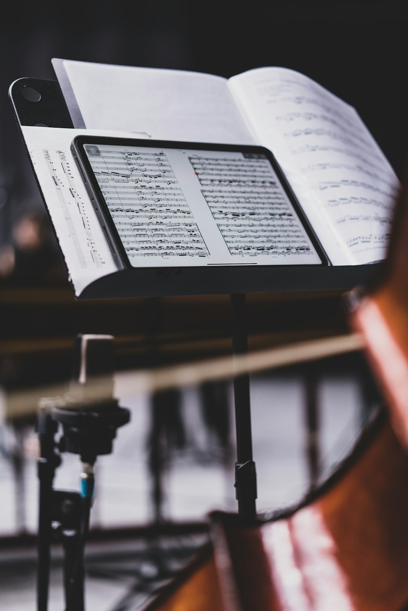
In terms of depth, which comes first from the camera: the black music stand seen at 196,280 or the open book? It's the black music stand.
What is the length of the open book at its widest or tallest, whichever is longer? It's 1.7 feet long.
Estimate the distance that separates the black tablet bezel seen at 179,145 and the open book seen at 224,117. Best guess: 0.4 feet.
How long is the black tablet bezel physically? It comes to about 1.0 feet.
